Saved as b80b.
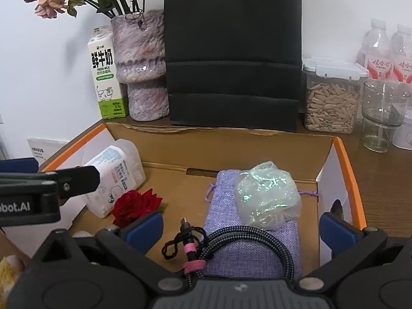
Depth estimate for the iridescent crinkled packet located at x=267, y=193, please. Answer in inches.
8.2 in

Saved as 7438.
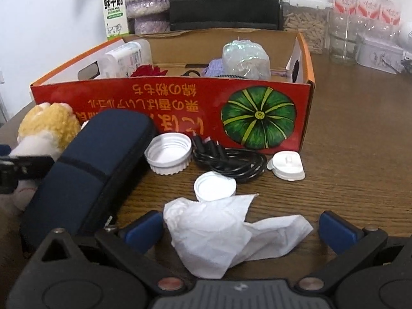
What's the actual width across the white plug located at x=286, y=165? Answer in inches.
1.0 in

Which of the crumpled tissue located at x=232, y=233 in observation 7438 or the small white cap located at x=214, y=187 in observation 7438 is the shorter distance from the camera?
the crumpled tissue

